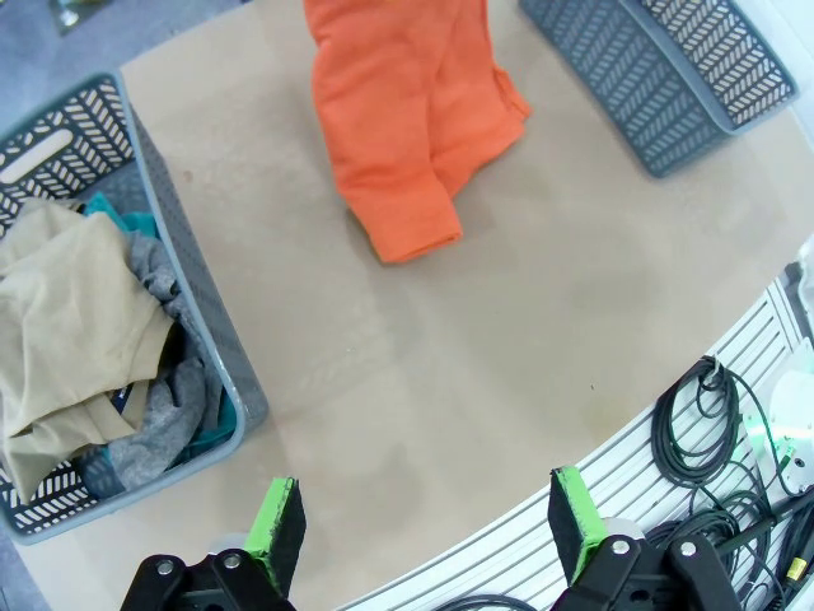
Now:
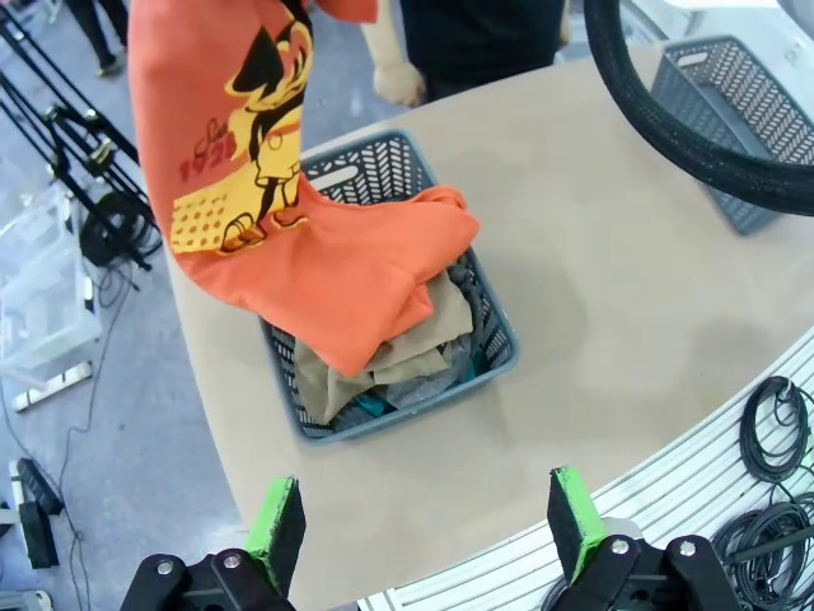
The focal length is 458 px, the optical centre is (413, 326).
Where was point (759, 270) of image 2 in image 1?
[682, 226]
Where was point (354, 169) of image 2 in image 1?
[66, 134]
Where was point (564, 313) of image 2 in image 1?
[374, 309]
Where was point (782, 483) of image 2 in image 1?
[706, 486]
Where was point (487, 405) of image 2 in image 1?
[265, 454]
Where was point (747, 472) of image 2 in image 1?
[660, 478]
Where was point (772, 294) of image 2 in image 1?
[700, 260]
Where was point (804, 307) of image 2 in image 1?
[743, 276]
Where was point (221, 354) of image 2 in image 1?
out of view
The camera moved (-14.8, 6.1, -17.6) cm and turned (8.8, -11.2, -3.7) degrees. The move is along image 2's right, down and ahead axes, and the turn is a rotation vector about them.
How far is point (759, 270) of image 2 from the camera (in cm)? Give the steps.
Same point in image 1: (682, 226)
Lens distortion: too large to triangulate
Estimated depth ~ 55.9 cm
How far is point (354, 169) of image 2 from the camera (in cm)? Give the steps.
Same point in image 1: (66, 134)
Lens distortion: too large to triangulate
Estimated depth ~ 53.3 cm
